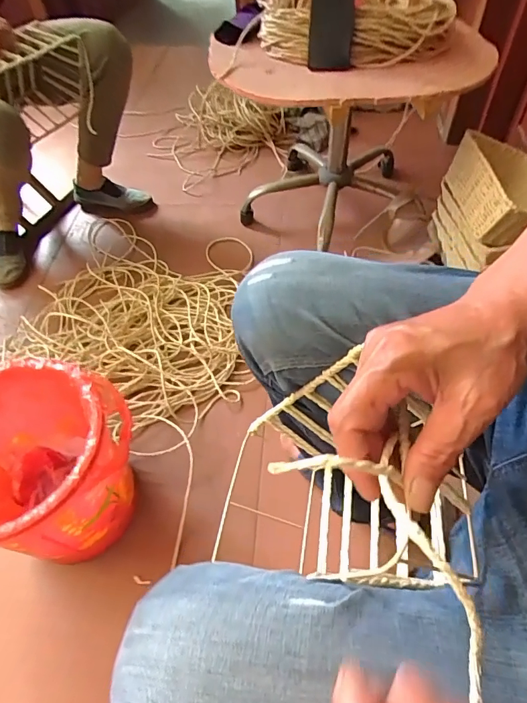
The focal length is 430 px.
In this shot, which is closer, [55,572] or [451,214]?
[55,572]

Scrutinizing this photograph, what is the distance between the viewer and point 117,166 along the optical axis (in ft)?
4.152

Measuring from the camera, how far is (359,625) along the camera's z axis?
23.7 cm

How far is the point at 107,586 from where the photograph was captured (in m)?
0.669

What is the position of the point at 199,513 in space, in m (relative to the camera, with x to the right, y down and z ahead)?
(-0.105, 0.266, 0.711)

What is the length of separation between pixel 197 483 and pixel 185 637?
0.518m

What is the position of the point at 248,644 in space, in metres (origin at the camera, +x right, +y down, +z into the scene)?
(-0.008, 0.154, 0.227)

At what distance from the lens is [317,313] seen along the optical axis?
0.368 meters

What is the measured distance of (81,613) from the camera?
64.6 cm

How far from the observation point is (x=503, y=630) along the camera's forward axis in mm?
252

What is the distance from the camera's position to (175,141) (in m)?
1.405

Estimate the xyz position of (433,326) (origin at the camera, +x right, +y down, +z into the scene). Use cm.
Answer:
(9.8, -1.5, 24.9)

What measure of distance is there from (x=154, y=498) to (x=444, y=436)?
24.89 inches

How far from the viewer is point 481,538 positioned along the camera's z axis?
309 millimetres

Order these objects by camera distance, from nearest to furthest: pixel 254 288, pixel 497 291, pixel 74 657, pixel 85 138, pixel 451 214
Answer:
pixel 497 291 < pixel 254 288 < pixel 74 657 < pixel 451 214 < pixel 85 138

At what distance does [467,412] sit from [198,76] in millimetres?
1526

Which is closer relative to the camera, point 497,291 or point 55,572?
point 497,291

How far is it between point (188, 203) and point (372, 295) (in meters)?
0.988

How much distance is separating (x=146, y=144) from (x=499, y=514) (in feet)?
4.705

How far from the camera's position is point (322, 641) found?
0.749ft

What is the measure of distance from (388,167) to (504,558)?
1180 mm

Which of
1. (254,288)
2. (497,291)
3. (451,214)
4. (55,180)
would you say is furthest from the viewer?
(55,180)
